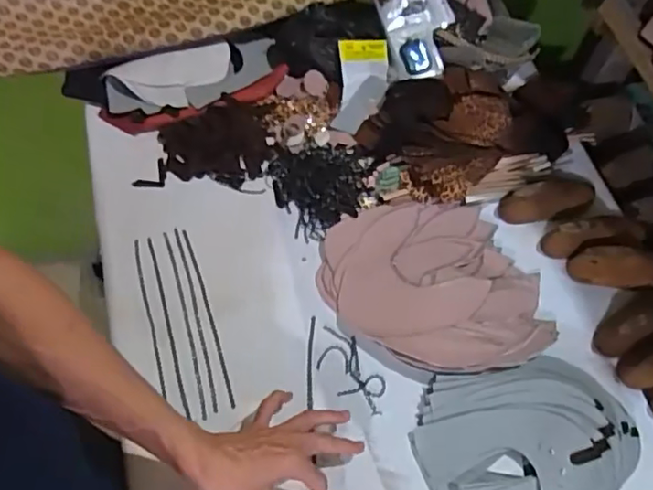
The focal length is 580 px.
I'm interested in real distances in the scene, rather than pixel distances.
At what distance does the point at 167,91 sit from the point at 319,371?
17.76 inches

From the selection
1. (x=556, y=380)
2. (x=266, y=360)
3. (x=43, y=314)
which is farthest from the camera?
(x=266, y=360)

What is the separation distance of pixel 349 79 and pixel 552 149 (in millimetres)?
298

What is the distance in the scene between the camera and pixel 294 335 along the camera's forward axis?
69.5 cm

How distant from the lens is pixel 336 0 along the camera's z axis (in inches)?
34.56

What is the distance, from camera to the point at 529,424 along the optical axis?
60.9cm

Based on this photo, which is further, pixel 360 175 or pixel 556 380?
pixel 360 175

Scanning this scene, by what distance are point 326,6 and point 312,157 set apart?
0.792 ft

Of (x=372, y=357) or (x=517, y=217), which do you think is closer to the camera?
(x=372, y=357)

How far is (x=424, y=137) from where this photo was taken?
76.7 cm

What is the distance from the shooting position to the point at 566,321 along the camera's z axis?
72.9 cm

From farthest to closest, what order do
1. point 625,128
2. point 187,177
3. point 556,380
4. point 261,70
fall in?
1. point 625,128
2. point 261,70
3. point 187,177
4. point 556,380

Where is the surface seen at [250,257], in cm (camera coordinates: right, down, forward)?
(-9.8, 1.5, 73.8)

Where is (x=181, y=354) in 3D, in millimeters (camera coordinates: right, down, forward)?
(-169, 126, 672)

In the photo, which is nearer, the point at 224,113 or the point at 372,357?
the point at 372,357

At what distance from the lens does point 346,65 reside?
81.3 cm

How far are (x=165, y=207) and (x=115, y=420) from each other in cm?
35.6

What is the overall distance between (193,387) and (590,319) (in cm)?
49.2

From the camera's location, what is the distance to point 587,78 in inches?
40.66

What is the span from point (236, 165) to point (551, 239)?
0.429m

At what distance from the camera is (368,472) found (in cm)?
62.7

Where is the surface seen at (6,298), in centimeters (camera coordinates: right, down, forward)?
(-21.3, 3.5, 38.2)

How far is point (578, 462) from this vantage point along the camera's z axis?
58.1 cm
